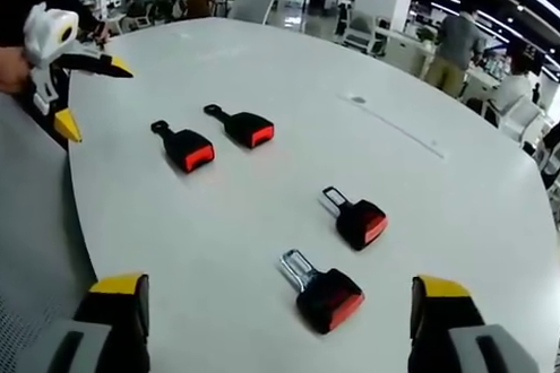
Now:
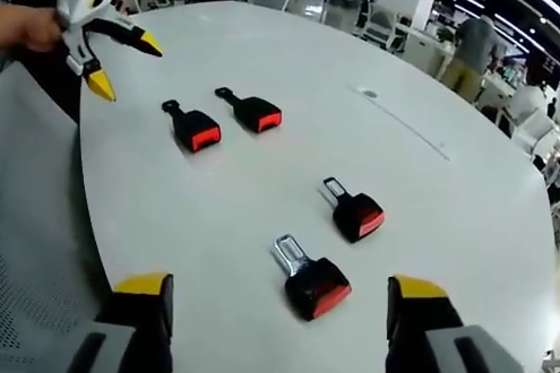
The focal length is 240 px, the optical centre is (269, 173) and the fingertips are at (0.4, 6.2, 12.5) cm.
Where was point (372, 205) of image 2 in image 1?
[375, 210]
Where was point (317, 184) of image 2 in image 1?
[316, 195]
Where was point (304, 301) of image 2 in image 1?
[318, 314]
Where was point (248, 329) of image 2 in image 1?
[262, 347]
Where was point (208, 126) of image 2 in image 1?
[201, 144]
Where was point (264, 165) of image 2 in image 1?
[260, 180]
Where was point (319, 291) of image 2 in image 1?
[334, 302]
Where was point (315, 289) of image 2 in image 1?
[330, 301]
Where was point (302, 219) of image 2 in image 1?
[305, 232]
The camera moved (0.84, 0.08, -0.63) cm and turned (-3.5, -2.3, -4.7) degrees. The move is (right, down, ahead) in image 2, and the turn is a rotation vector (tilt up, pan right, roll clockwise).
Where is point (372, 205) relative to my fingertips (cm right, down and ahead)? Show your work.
Same point in image 1: (375, 210)
Lens distortion: small
With the camera's turn undone = (375, 210) rotated by (3.5, 2.3, 4.7) degrees = (383, 205)
Disparity in x = 383 - 372 = 11 px
Pixels from centre = 383 - 269 = 114 px
Depth = (focal length × move right - pixels from centre × move ahead) / disparity = (240 × 0.84 - 114 × (-0.63)) / 11 = (201.6 - (-71.82)) / 11 = 273.42 / 11 = 24.9 cm
Right of the camera ≈ 11.6 cm
Down from the camera ≈ 3.5 cm
Offset = (right, down, depth) - fingertips = (11.6, 3.5, 24.9) - (0.4, 6.2, 12.5) = (11.2, -2.7, 12.4) cm
Between the fingers? no
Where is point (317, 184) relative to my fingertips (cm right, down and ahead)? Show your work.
Same point in image 1: (316, 195)
Lens distortion: small
With the camera's turn undone = (316, 195) rotated by (3.5, 2.3, 4.7) degrees = (324, 185)
Disparity in x = 324 - 317 = 7 px, too small to triangulate
Estimated depth ≈ 30.7 cm
Right of the camera = (x - centre x) × depth / focal length = (317 - 269) × 30.7 / 240 = 6.1 cm
Down from the camera = (y - centre y) × depth / focal length = (184 - 173) × 30.7 / 240 = 1.4 cm
Offset = (right, down, depth) - fingertips = (6.1, 1.4, 30.7) - (0.4, 6.2, 12.5) = (5.7, -4.8, 18.2) cm
Between the fingers? no
